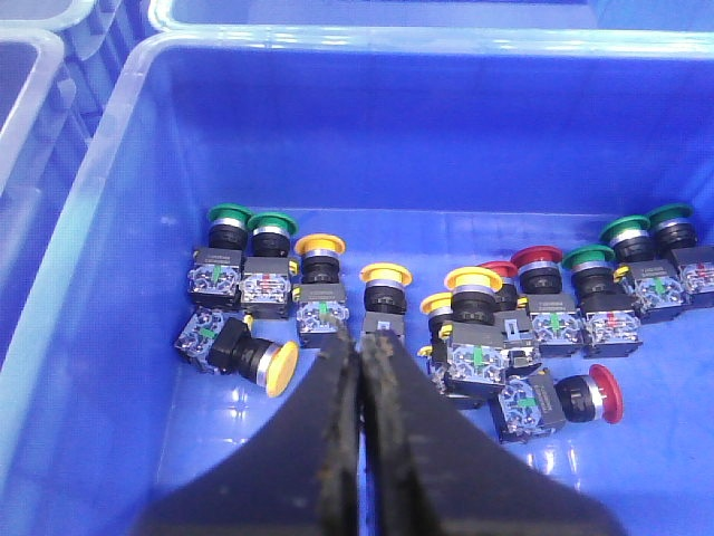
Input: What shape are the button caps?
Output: Round, flat discs
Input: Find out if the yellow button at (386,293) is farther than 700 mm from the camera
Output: no
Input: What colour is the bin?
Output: Blue
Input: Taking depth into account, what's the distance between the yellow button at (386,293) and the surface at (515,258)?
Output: Roughly 106 mm in a straight line.
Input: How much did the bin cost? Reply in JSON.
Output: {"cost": null, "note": "can't tell from the photo"}
